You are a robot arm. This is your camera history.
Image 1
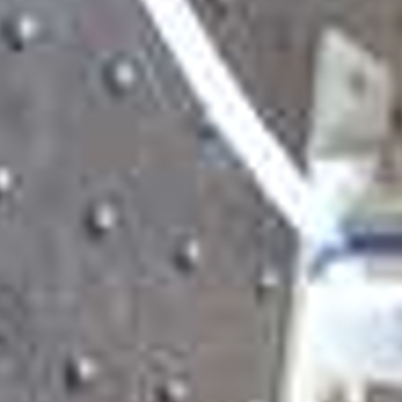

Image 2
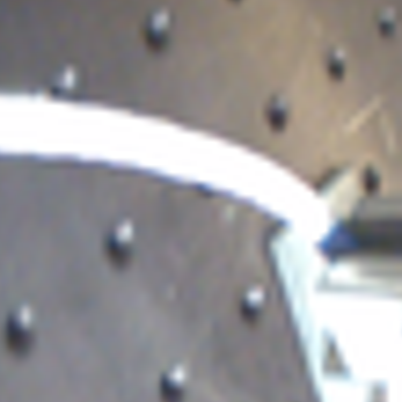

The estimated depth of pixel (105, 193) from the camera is 0.15 meters.
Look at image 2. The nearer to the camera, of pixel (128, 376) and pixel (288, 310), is pixel (128, 376).
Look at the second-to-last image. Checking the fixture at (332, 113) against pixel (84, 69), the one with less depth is pixel (84, 69).
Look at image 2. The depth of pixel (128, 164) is 0.15 meters.
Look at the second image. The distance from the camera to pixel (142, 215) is 0.15 meters.
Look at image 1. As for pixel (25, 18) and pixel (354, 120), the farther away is pixel (354, 120).
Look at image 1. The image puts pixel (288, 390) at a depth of 0.20 meters.
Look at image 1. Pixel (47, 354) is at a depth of 0.16 meters.
